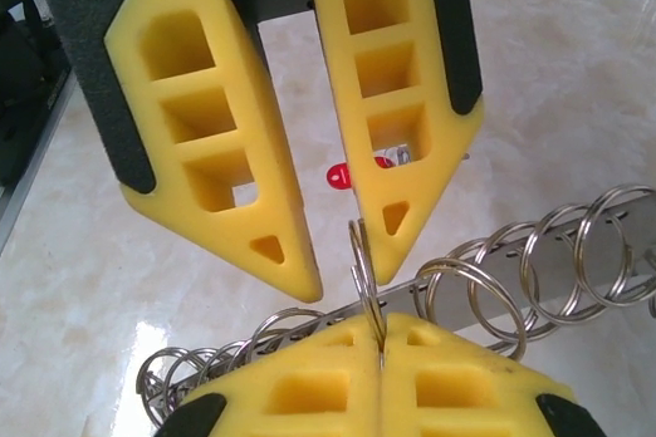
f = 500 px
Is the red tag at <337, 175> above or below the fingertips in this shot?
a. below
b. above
b
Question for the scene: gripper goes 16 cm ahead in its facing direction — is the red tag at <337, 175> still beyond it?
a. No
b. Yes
b
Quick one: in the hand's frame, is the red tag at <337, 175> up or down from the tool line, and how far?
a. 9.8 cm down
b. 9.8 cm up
a
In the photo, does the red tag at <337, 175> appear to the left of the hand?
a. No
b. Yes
b
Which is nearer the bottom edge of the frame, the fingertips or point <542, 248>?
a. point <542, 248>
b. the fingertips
b
